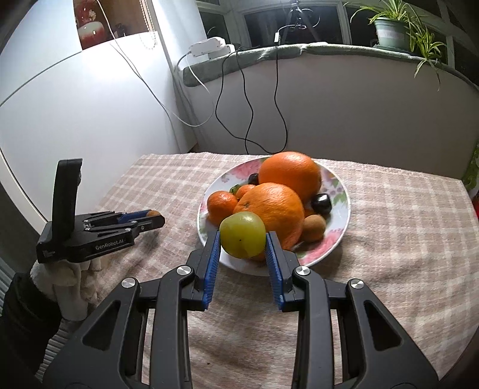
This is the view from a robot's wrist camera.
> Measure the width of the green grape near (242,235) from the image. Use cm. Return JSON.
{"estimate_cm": 2.9}
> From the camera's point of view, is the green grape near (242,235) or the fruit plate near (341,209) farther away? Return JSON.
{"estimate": "fruit plate"}
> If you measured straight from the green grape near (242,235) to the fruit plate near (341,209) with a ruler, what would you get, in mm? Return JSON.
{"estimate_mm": 126}
